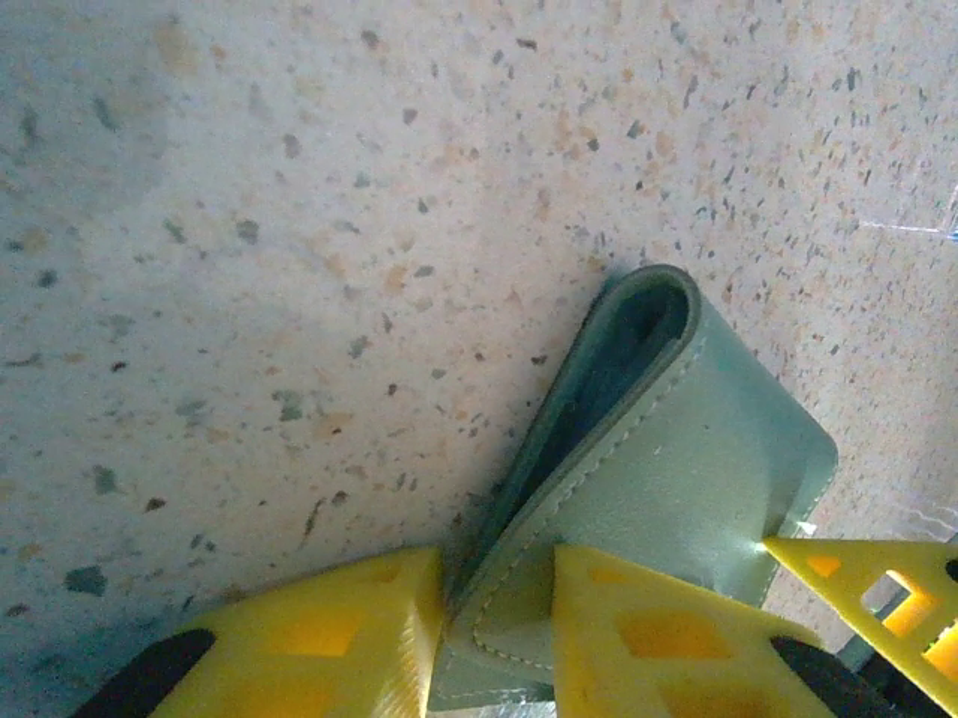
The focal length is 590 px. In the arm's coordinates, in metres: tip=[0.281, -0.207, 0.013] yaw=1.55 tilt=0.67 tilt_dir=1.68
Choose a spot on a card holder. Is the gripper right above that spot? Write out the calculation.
Card holder: pixel (674, 449)
Where the gripper would land: (486, 572)
Offset right in the picture ~ 0.029 m
Offset up in the picture ~ 0.018 m
Picture right, in the arm's axes = (cos(yaw), sin(yaw)) = (cos(1.55), sin(1.55)) = (0.021, 1.000)
Picture up, in the arm's axes = (-sin(yaw), cos(yaw)) = (-1.000, 0.021)
Move = offset right * picture right + offset up * picture up = 0.029 * (0.021, 1.000) + 0.018 * (-1.000, 0.021) = (-0.017, 0.029) m
Goal = tip + move = (0.281, -0.207) + (-0.017, 0.029) = (0.264, -0.178) m
Length of the move = sqrt((-0.017)**2 + 0.029**2) = 0.034 m
Lined up (within 0.02 m)? 0.034 >= 0.02, so no
